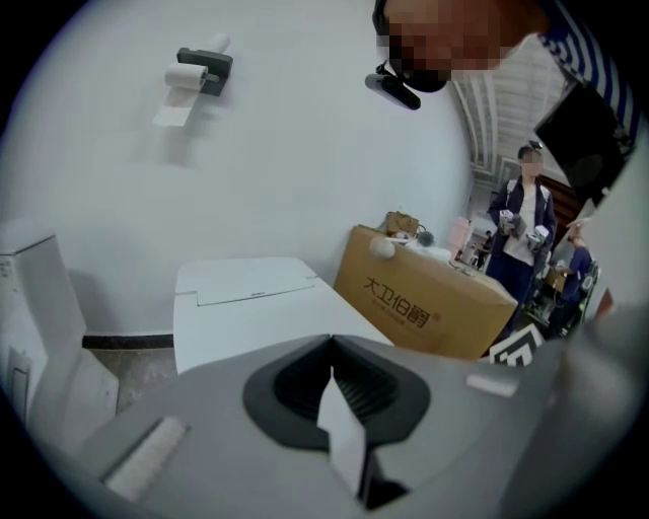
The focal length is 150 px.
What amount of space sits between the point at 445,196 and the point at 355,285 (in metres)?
1.908

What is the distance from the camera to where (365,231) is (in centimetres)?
79.9

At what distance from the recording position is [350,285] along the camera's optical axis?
86.3 cm

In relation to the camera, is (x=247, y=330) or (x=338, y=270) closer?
(x=247, y=330)

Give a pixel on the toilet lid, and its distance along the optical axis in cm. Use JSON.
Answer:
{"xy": [254, 304], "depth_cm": 31.2}

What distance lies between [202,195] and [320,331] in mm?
553

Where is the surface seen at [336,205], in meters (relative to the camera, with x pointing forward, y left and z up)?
(0.743, -0.042, 0.269)

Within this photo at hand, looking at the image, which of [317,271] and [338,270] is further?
[338,270]

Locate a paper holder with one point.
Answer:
(199,66)

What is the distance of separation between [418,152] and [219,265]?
4.840 ft

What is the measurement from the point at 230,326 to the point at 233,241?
15.37 inches

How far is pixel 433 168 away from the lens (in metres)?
1.205

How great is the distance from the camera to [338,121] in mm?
548

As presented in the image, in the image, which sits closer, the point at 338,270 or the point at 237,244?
the point at 237,244

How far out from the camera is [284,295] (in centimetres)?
37.4

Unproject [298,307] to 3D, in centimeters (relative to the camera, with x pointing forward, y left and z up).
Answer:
(35.2, 7.0, -11.8)

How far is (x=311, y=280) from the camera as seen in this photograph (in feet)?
1.592

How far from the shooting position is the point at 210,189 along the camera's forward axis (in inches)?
16.13

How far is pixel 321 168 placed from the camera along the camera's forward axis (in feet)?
2.020
